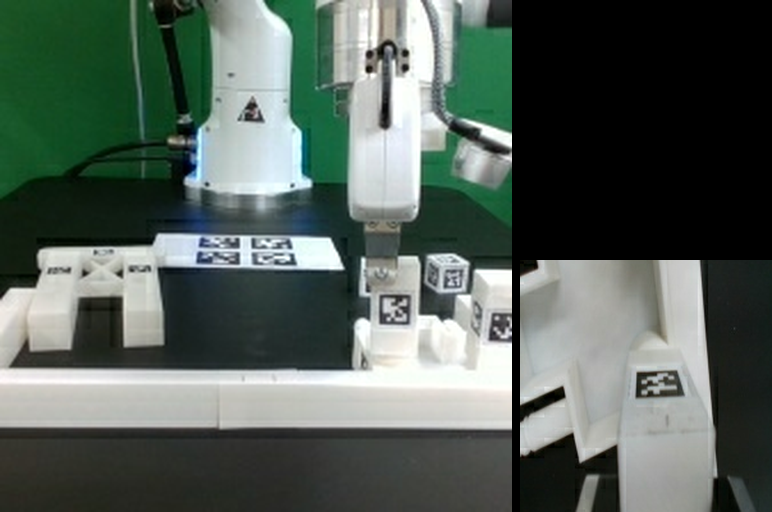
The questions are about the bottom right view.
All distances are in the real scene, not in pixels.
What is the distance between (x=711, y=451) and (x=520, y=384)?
4.64 inches

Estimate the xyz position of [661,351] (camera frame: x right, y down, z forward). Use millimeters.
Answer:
(10, -12, 126)

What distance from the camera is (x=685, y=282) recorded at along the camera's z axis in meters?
0.123

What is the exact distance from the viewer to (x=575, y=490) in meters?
0.167

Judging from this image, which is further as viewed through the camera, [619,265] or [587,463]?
[587,463]

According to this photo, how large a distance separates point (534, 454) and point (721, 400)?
0.153 meters

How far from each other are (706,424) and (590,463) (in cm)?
12.2

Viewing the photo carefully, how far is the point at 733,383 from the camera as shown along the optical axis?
0.171 meters

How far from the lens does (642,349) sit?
0.429ft

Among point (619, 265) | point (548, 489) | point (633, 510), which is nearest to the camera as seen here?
point (633, 510)

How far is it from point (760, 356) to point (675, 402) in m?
0.131

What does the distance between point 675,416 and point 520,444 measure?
117mm

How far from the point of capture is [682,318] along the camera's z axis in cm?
12.6

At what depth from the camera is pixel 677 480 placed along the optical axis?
0.065 meters

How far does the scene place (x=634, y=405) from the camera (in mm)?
73

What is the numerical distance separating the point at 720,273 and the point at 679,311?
5.2 cm

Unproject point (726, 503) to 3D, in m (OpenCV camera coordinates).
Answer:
(0.029, 0.024, 0.073)

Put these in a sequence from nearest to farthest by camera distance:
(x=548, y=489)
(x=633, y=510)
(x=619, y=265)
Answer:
(x=633, y=510) → (x=619, y=265) → (x=548, y=489)

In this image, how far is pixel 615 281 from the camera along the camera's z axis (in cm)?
14.4

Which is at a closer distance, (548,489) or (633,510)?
(633,510)

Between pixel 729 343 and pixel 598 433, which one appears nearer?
pixel 598 433

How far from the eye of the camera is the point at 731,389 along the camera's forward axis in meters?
0.171

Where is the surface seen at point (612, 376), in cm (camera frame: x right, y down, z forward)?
(-2.5, -0.4, 15.4)
